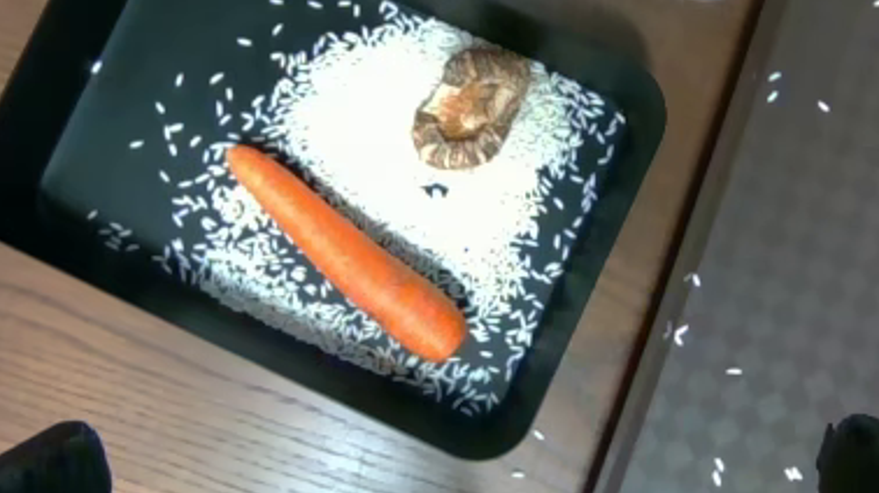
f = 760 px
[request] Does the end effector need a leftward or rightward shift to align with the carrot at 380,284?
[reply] Left.
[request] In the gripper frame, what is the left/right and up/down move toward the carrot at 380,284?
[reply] Left: 3.8 cm, then down: 11.4 cm.
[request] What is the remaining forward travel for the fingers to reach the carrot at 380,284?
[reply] Approx. 21.4 cm.
